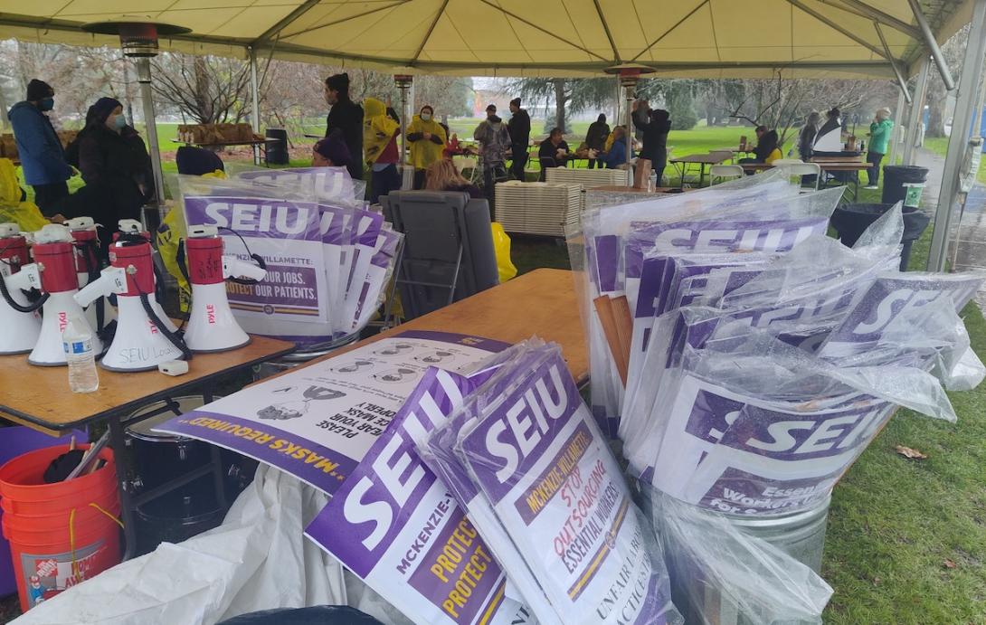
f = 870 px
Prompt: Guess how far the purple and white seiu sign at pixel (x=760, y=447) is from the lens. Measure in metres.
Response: 1.8 meters

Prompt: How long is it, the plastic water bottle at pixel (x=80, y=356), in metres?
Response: 0.2 meters

